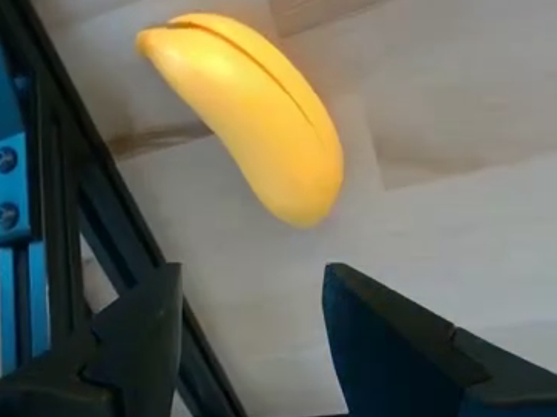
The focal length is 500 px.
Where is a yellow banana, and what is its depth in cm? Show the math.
Pixel: (252, 115)
Opposite edges: (181, 15), (334, 203)
Span in pixels = sqrt((334 - 181)**2 + (203 - 15)**2) = 242 px
Real span ~ 8.6 cm
Depth = focal length * real span / span in pixels = 500 * 8.6 / 242 = 17.8 cm
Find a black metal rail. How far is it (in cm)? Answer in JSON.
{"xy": [57, 175], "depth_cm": 18.1}
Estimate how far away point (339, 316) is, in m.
0.096
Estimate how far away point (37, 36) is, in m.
0.184
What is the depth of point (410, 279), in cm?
22.7
